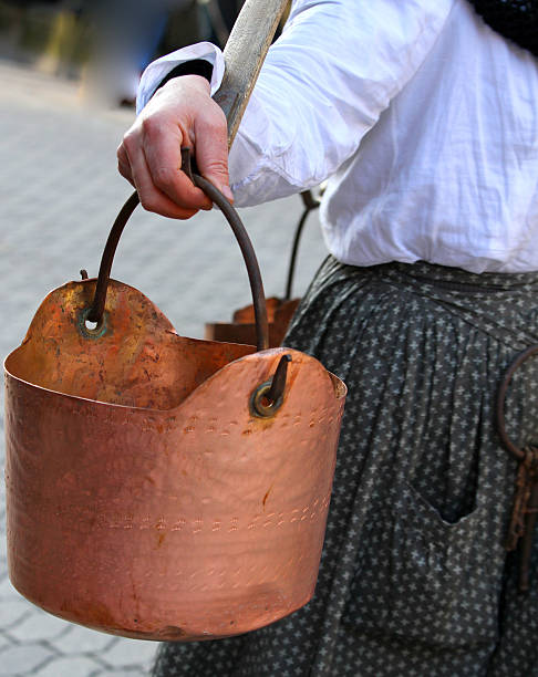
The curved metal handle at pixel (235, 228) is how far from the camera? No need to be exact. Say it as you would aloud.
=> Four feet
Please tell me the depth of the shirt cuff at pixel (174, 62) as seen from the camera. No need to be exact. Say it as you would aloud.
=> Four feet
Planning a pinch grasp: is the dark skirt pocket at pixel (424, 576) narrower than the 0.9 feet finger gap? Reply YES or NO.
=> YES
